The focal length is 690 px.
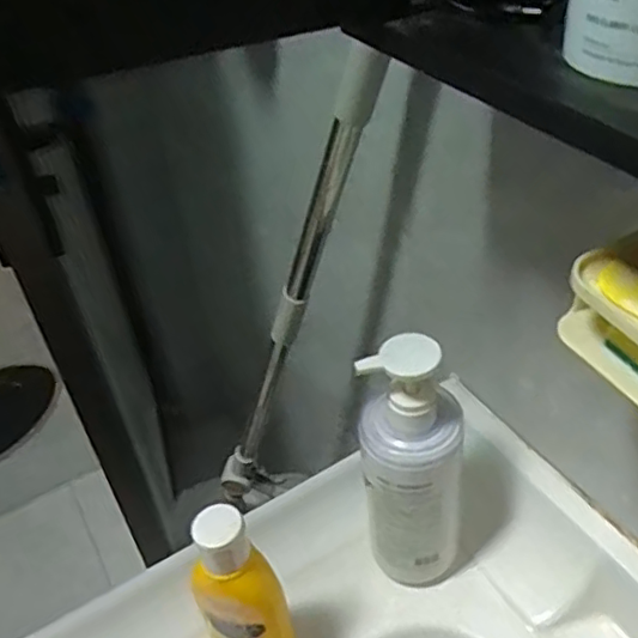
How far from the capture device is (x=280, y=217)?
1.208 meters

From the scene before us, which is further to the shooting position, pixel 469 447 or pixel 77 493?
pixel 77 493

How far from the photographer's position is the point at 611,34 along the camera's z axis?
25.9 centimetres

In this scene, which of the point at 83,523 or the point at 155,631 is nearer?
the point at 155,631

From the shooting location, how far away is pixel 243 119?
941 millimetres

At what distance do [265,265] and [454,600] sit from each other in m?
0.814

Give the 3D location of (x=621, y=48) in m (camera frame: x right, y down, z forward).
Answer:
(0.121, -0.108, 0.259)

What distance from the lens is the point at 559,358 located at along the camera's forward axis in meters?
0.548

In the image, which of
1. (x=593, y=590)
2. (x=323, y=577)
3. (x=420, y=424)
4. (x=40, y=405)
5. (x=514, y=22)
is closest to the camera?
(x=514, y=22)

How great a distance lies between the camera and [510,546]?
23.41 inches

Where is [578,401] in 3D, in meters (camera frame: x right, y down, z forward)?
(0.211, 0.067, 0.539)

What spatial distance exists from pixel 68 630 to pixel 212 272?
2.597ft

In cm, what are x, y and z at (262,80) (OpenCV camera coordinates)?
(-6.8, -29.3, 84.6)

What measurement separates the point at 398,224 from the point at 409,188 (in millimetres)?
54

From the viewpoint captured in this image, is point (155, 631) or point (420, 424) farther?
point (155, 631)

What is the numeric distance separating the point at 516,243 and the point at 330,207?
176mm

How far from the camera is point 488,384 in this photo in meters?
0.626

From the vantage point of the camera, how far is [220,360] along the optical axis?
1457 mm

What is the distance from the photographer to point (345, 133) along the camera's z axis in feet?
1.811

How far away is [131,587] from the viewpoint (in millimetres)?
581

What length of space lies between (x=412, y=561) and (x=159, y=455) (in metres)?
1.067

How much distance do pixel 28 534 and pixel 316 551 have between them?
1.211m

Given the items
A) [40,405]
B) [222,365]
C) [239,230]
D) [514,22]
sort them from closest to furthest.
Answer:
[514,22] < [239,230] < [222,365] < [40,405]
